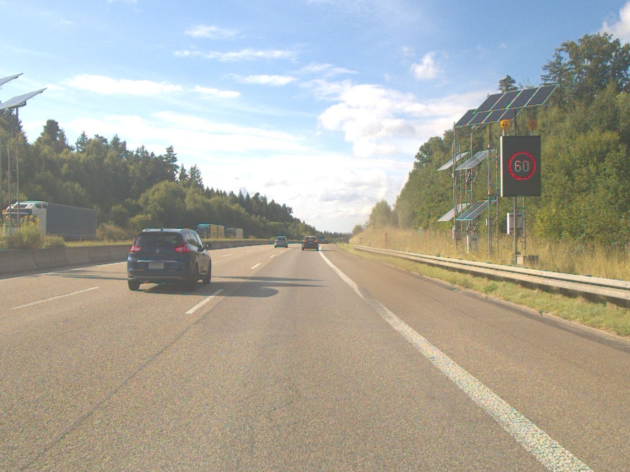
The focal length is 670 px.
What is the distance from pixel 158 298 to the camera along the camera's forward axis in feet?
53.3

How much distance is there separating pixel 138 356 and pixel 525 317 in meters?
8.09

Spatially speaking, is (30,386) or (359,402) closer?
(359,402)

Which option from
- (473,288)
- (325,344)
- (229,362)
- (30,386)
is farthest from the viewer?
(473,288)

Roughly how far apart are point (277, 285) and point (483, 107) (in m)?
10.5

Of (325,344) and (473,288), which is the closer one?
(325,344)

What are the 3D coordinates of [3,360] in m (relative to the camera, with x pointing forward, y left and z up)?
(8.19, 3.82, -1.45)

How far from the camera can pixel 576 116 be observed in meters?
63.9

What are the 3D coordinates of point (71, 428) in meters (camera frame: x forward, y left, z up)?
(5.28, 1.92, -1.45)

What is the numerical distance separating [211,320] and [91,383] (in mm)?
5276

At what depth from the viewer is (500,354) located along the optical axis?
357 inches

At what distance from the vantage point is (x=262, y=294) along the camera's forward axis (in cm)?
1774

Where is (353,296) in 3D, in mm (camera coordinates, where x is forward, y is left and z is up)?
(17581, -1020, -1511)

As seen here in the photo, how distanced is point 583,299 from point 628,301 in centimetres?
155

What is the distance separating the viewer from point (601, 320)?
12.1 meters

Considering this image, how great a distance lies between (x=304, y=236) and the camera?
251 ft

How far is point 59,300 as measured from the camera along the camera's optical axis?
50.0 ft

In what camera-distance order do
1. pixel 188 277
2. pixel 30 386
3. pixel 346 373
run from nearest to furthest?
1. pixel 30 386
2. pixel 346 373
3. pixel 188 277

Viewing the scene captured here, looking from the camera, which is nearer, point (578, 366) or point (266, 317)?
point (578, 366)

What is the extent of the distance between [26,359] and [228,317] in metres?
4.89

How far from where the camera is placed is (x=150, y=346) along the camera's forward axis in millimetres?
9311

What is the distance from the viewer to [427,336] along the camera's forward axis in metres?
10.5

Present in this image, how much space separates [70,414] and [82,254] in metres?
28.8
